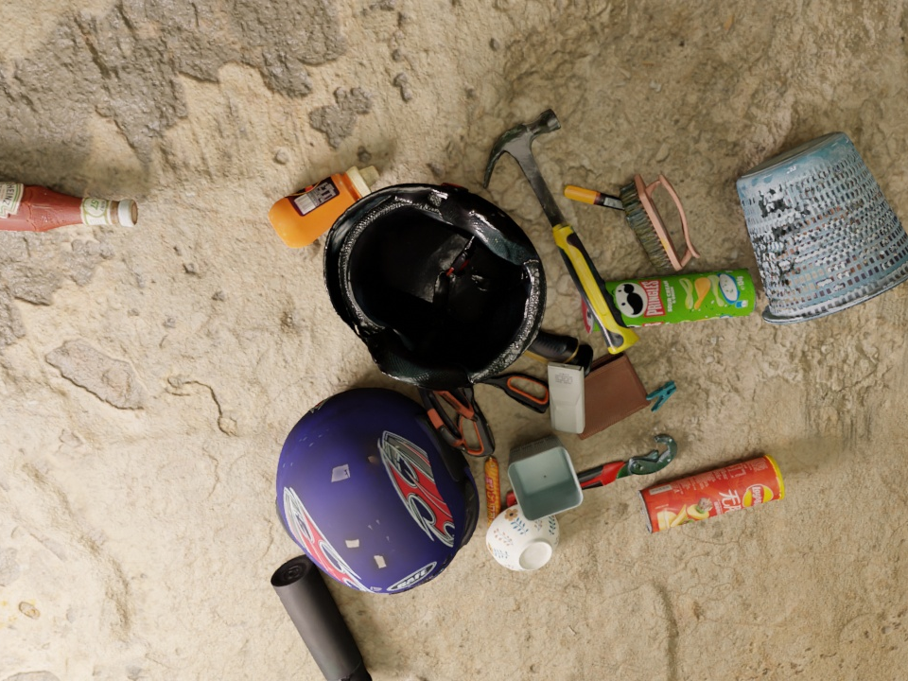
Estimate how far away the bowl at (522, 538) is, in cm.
130.5
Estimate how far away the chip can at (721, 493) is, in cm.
133.1
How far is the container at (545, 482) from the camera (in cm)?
124.9
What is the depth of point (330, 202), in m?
1.073
